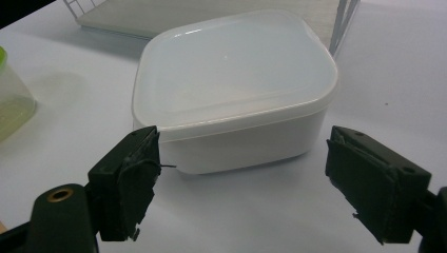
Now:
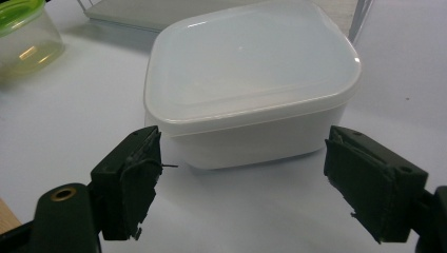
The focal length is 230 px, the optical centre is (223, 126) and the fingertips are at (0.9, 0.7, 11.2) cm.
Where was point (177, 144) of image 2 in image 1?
[168, 150]
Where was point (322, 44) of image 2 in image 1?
[302, 53]
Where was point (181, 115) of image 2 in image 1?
[170, 122]
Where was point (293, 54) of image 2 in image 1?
[276, 62]
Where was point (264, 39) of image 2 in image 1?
[249, 48]
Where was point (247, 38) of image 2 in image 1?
[233, 47]
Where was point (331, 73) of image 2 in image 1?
[311, 80]
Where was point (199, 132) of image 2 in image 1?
[191, 137]
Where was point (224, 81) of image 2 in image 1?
[211, 89]
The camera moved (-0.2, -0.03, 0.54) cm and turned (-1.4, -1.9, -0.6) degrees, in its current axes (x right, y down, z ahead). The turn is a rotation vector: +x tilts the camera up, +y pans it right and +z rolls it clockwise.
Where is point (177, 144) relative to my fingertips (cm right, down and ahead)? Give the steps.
Match in image 1: (168, 150)
Lens distortion: small
With the camera's turn undone = (168, 150) rotated by (1.4, 1.9, 0.6) degrees = (176, 144)
Shift in x = 176 - 177 = -1 px, too small to triangulate
Depth by eye: about 13.9 cm
Right of the camera = (x - centre x) * depth / focal length = (177 - 223) * 13.9 / 230 = -2.8 cm
Down from the camera = (y - centre y) * depth / focal length = (144 - 126) * 13.9 / 230 = 1.1 cm
Offset = (right, down, depth) - fingertips = (-2.8, 1.1, 13.9) - (0.9, 0.7, 11.2) = (-3.7, 0.4, 2.7) cm
Between the fingers? no
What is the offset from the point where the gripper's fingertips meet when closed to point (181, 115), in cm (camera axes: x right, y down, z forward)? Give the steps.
Match in image 1: (170, 122)
Lens distortion: small
With the camera's turn undone = (170, 122) rotated by (1.4, 1.9, 0.6) degrees = (178, 116)
Shift in x = 178 - 181 = -3 px, too small to triangulate
Depth by eye: about 12.2 cm
Right of the camera = (x - centre x) * depth / focal length = (181 - 223) * 12.2 / 230 = -2.2 cm
Down from the camera = (y - centre y) * depth / focal length = (115 - 126) * 12.2 / 230 = -0.6 cm
Offset = (right, down, depth) - fingertips = (-2.2, -0.6, 12.2) - (0.9, 0.7, 11.2) = (-3.1, -1.3, 1.0) cm
Between the fingers? maybe
